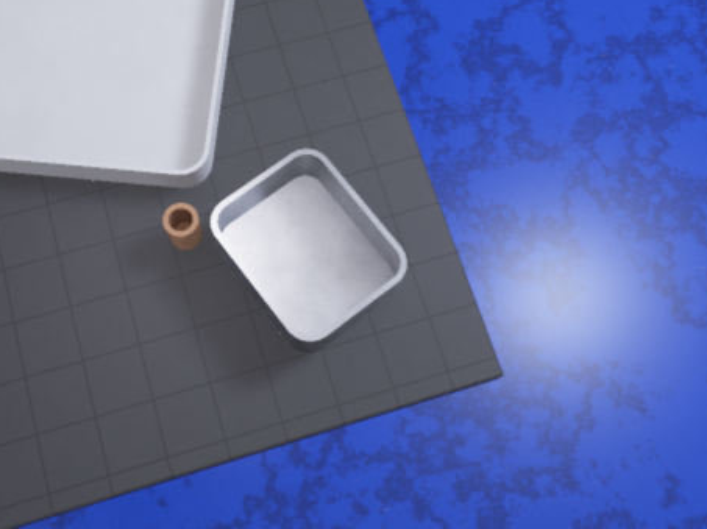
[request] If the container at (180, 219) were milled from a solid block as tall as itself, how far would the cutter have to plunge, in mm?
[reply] Around 37 millimeters
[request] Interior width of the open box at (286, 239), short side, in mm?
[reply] Around 111 millimeters
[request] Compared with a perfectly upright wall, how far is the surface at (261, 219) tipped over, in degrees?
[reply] Around 90°
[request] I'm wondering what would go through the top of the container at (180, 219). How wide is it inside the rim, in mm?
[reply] Around 22 millimeters
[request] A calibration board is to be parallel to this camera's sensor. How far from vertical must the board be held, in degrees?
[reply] Around 73°
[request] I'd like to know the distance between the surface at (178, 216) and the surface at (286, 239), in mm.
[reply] Around 100 millimeters
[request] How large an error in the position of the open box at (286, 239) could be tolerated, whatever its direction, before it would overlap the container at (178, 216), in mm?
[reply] Around 13 millimeters
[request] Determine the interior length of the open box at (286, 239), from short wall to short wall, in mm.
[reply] Around 138 millimeters
